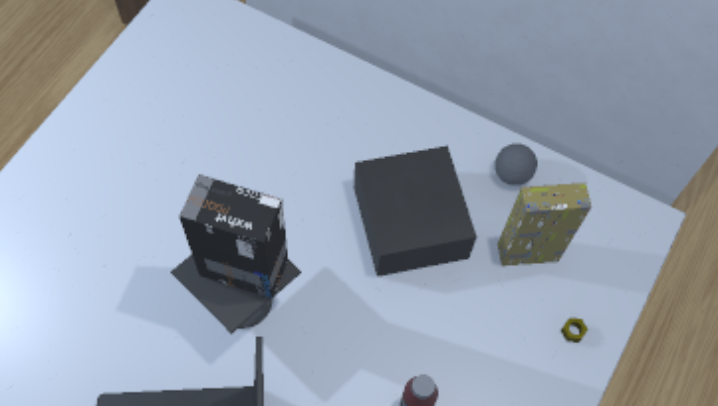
In camera coordinates, the bottle @ <419, 399> has a depth of 3.5 ft.
The distance between the lens and the spot at pixel <209, 248> is 3.4 ft.
Seen from the camera, the box @ <237, 234> lies at a depth of 3.2 ft.
Looking through the camera, the ball @ <516, 165> is about 4.3 ft away.
The range from the camera to the spot at pixel <290, 197> is 4.4 ft.
Of the spot at pixel <239, 54> and the spot at pixel <488, 96>, the one farther from the camera is the spot at pixel <488, 96>.
The ball @ <516, 165> and the box @ <237, 234> sit about 1.7 ft from each other.
